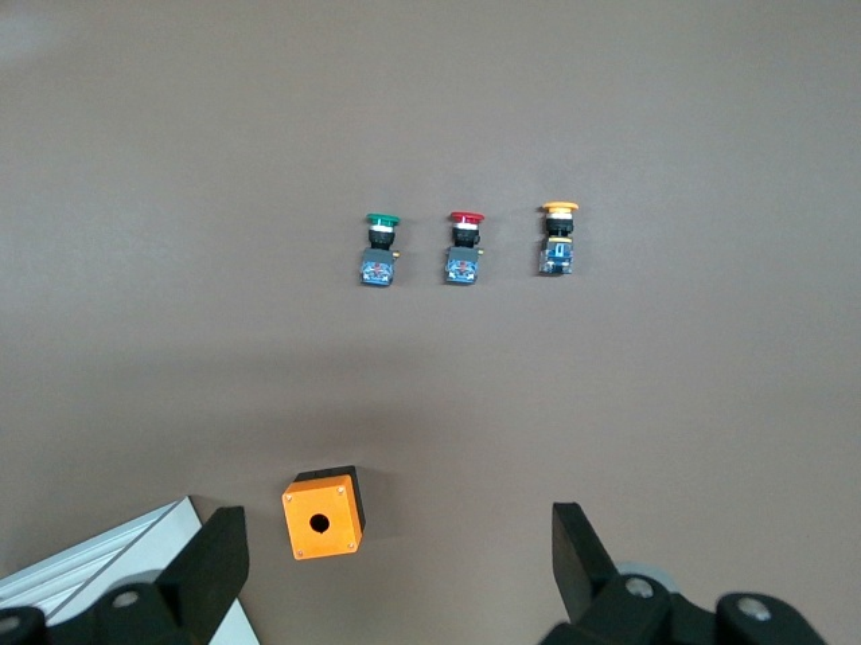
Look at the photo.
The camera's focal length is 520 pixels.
How far should the hand move laterally to line up with the orange box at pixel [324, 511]?
Answer: left by 10.5 cm
Give me the depth of the orange box.
Answer: about 57.1 cm
